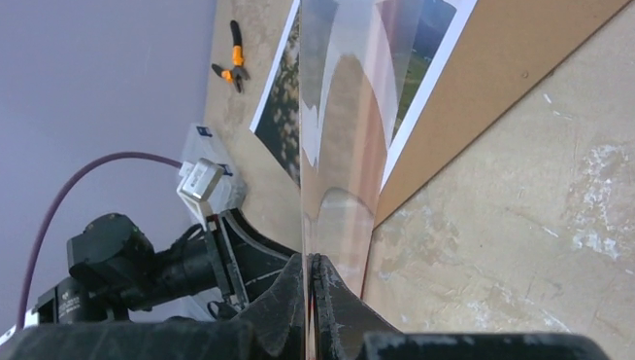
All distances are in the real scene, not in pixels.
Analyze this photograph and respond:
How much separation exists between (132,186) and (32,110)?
207 millimetres

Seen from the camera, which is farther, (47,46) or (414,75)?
(47,46)

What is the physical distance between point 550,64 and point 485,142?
7.4cm

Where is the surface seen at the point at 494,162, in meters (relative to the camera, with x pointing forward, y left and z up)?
(0.344, -0.145, 0.015)

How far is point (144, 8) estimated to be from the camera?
0.77 m

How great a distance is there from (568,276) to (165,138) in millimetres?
735

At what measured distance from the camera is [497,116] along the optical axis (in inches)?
13.46

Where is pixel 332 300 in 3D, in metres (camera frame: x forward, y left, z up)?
(0.096, -0.003, -0.027)

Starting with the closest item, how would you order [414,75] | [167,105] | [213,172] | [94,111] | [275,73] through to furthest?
[414,75] < [213,172] < [275,73] < [94,111] < [167,105]

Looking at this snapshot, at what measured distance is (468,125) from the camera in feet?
1.19

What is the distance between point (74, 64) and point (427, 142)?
2.083ft

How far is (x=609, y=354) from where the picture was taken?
27.0 centimetres

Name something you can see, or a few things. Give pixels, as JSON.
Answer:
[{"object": "clear pane", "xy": [354, 95]}]

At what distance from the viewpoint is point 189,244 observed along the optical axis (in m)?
0.45

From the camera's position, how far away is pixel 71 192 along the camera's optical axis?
0.75 m

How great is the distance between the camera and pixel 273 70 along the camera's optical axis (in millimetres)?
636

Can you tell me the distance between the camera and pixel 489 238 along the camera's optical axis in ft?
1.13

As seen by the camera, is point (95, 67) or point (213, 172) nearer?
point (213, 172)
